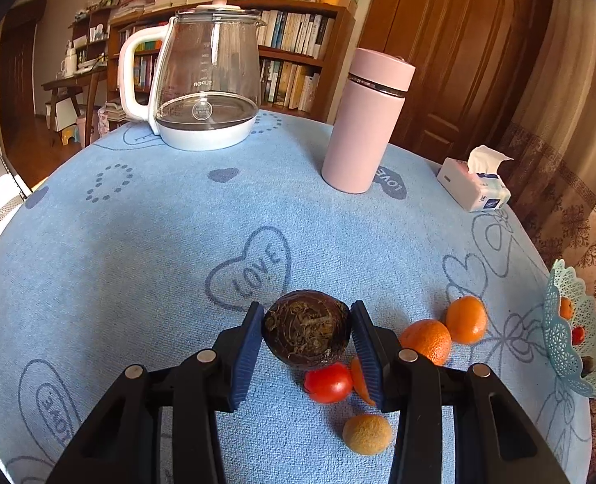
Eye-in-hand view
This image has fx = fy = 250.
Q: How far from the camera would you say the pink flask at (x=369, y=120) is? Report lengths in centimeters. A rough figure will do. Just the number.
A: 22
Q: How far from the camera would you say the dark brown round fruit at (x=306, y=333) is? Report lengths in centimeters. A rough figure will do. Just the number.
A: 10
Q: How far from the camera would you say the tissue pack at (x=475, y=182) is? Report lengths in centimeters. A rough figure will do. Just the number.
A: 31
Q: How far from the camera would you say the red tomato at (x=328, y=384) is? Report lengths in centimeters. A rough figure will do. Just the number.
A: 12
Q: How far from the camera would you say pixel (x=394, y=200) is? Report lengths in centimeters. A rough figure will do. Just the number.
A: 30
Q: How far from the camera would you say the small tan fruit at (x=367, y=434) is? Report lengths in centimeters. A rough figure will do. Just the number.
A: 10
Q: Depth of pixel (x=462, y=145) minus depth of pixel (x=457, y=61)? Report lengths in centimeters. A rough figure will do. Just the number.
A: 24
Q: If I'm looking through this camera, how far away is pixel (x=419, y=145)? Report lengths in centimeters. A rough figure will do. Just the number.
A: 110
